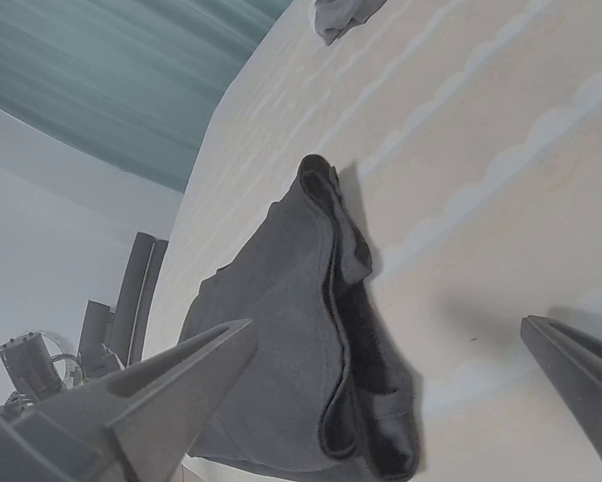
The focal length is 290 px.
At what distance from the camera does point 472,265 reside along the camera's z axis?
11.9 centimetres

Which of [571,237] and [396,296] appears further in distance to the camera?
[396,296]

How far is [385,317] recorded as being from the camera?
15.7 cm

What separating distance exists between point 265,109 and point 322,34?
0.679 feet

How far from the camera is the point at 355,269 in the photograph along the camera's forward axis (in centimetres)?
17.7

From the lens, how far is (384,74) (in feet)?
0.72

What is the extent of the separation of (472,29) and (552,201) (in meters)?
0.14

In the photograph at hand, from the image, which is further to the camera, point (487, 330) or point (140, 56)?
point (140, 56)

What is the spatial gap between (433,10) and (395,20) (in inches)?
2.16

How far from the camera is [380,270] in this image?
17.1 centimetres

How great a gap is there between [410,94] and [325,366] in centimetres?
19.2

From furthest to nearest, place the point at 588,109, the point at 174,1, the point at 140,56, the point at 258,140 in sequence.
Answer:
1. the point at 140,56
2. the point at 174,1
3. the point at 258,140
4. the point at 588,109

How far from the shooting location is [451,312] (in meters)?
0.12

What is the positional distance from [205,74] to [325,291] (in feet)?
6.34

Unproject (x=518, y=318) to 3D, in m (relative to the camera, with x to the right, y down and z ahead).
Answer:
(0.082, 0.035, 0.095)

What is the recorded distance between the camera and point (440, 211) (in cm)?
14.2

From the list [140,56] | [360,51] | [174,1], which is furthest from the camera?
[140,56]

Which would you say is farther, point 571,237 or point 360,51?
point 360,51

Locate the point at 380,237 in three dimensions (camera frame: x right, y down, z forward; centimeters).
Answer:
(4.8, -0.1, 17.7)

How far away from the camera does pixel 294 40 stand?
56.7cm

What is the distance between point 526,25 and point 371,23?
221 millimetres

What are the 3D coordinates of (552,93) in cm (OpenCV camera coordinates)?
(11.6, -6.6, 9.2)

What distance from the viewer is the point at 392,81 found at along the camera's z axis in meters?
0.21
